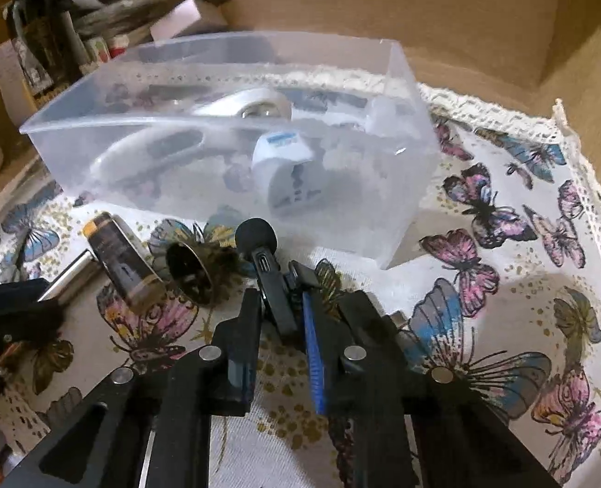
farther from camera: the surface at 135,25 than the surface at 180,125?
Yes.
How far is the surface at 503,361 away from the surface at 180,125?
0.186 meters.
From this vantage point, how far off is the surface at 243,225?
0.135 meters.
depth of the surface at 68,267
0.128 meters.
The surface at 503,361 and the surface at 500,247: how much farther off is the second one?
0.046 meters.
Give the depth of the surface at 274,456 relative to the camera.
0.092 meters.
What distance separates the surface at 500,247 from the surface at 243,225?
0.161 meters.
